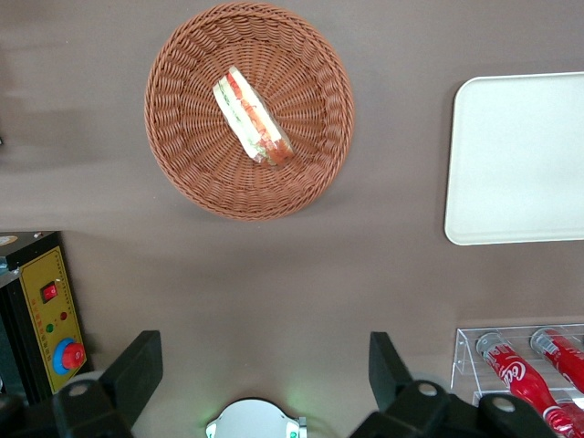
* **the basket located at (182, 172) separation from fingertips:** 42.1 centimeters
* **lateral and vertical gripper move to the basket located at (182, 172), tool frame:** left: 15.4 centimeters; up: 6.6 centimeters
